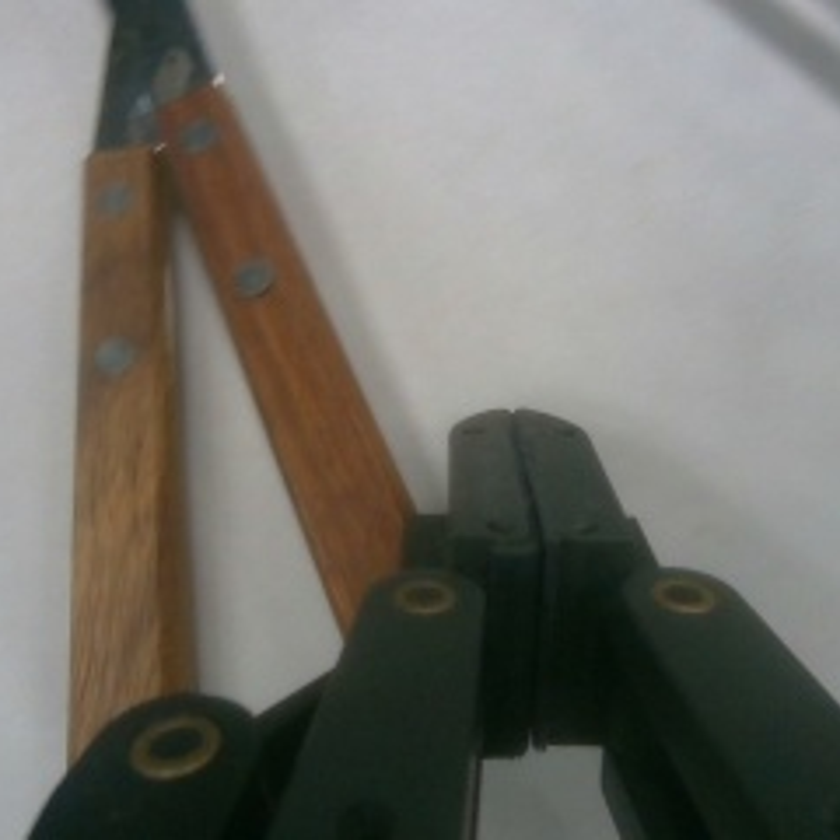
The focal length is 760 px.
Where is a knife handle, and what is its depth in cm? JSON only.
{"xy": [348, 495], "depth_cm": 9.0}
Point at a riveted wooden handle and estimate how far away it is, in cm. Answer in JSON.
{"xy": [131, 600], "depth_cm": 9.2}
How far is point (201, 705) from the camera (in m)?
0.058
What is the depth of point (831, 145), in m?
0.122
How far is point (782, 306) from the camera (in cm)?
11.6
